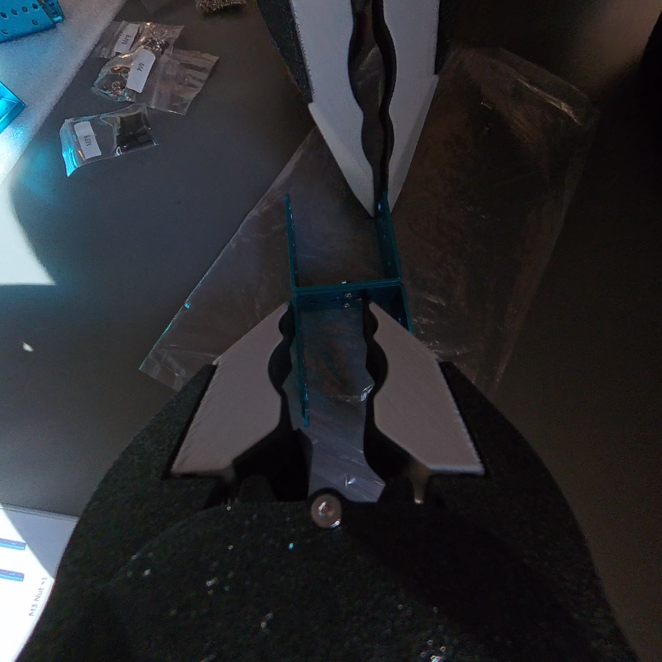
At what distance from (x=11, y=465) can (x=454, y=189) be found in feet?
0.958

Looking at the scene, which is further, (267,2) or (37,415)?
(37,415)

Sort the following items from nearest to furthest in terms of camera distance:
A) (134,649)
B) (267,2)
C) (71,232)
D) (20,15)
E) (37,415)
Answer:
1. (134,649)
2. (267,2)
3. (37,415)
4. (71,232)
5. (20,15)

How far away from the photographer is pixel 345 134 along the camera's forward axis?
138 millimetres

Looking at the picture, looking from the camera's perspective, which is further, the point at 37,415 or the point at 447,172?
the point at 447,172

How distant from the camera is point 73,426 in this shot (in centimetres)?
14.4

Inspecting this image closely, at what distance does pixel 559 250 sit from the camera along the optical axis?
172 millimetres

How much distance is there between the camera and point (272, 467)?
2.83 inches

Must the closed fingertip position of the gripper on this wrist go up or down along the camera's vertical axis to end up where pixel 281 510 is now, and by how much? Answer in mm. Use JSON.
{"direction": "down", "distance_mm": 48}

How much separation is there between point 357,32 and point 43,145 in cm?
23.2

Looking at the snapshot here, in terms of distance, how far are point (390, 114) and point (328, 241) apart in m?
0.069

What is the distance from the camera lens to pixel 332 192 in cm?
18.1

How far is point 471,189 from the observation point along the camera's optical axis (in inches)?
7.19

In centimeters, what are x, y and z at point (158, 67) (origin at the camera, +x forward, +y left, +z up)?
(20.5, 12.7, 19.5)

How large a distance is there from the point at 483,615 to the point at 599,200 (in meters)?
0.243

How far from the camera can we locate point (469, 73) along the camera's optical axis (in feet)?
0.679

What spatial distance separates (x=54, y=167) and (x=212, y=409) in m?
0.225

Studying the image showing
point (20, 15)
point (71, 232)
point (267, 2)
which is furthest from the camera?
point (20, 15)

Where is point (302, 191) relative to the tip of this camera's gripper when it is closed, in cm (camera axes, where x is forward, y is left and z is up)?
(2.9, 1.8, 7.7)

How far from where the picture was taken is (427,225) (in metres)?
0.176

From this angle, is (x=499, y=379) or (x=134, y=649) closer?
(x=134, y=649)

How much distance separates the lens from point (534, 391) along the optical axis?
15.1cm

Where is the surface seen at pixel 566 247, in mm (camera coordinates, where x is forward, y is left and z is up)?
(172, -146, 52)

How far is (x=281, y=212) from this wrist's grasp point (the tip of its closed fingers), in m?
0.074

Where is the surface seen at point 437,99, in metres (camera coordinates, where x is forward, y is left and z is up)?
(0.201, -0.077, 0.168)

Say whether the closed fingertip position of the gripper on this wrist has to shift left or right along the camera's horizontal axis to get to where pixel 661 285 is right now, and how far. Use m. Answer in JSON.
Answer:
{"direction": "right", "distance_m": 0.198}

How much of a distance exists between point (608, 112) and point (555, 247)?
0.123m
